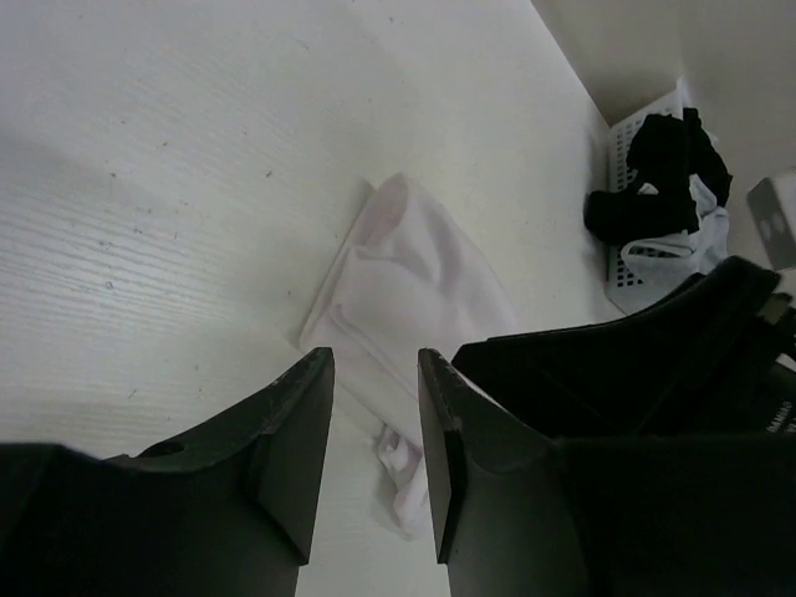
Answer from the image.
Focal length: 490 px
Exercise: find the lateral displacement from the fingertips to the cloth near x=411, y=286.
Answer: Best guess: 2.0 centimetres right.
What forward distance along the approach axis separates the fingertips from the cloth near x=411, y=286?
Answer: Roughly 13.9 centimetres ahead of the tips.
